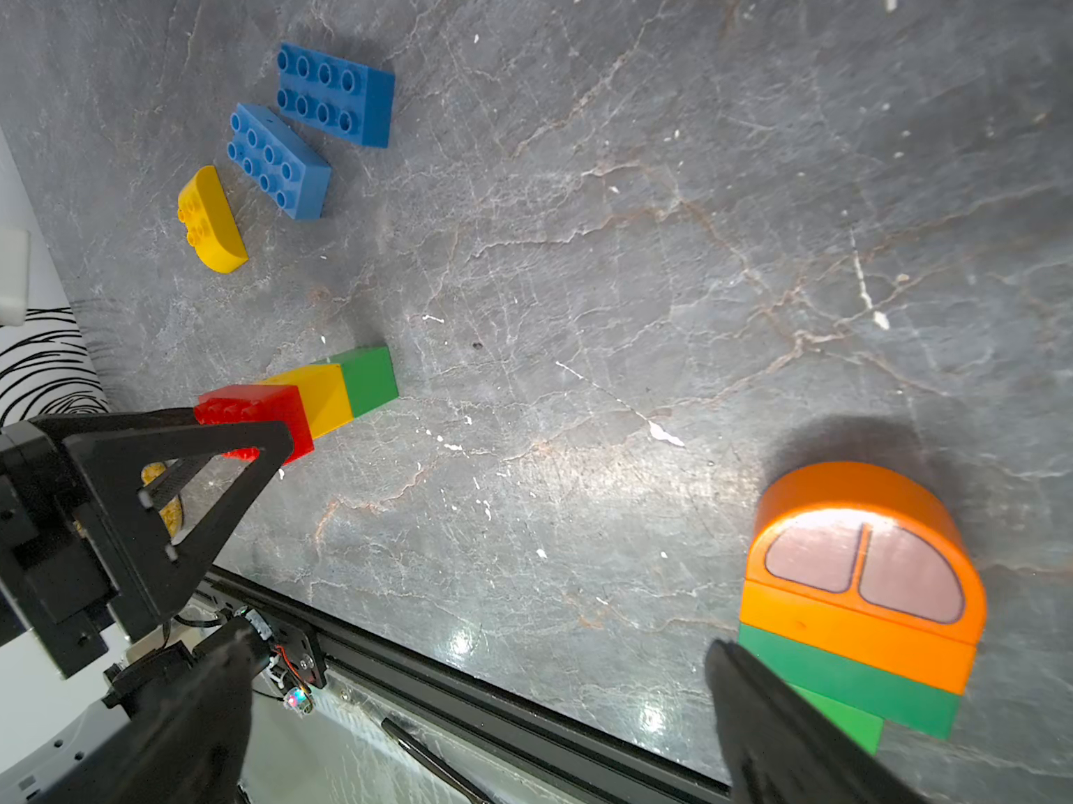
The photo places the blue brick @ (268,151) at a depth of 0.268 meters.
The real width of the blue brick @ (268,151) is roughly 0.035 meters.
